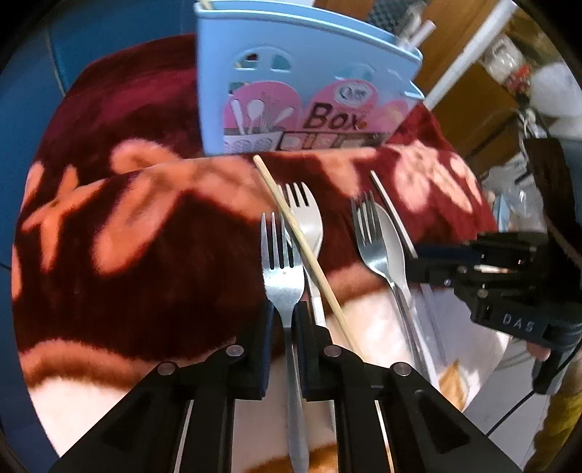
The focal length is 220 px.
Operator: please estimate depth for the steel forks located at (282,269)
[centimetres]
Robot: The distance from the camera to the steel forks located at (282,269) is 12.7 cm.
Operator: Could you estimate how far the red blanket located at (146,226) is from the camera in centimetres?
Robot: The red blanket located at (146,226) lies at roughly 11.9 cm from the camera.
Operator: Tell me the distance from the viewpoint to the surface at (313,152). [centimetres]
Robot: From the lens, the surface at (313,152) is about 17.0 cm away.
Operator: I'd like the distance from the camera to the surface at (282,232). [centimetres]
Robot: Seen from the camera, the surface at (282,232) lies at a depth of 13.4 cm.
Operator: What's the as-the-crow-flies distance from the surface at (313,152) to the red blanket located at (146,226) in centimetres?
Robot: The surface at (313,152) and the red blanket located at (146,226) sit about 13.6 cm from each other.
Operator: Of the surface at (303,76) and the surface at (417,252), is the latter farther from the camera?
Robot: yes
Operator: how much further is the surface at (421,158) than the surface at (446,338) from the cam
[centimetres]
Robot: The distance from the camera to the surface at (421,158) exceeds that to the surface at (446,338) by 6.3 cm.
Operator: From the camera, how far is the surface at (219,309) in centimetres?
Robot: From where the picture was taken, the surface at (219,309) is about 11.7 cm away.
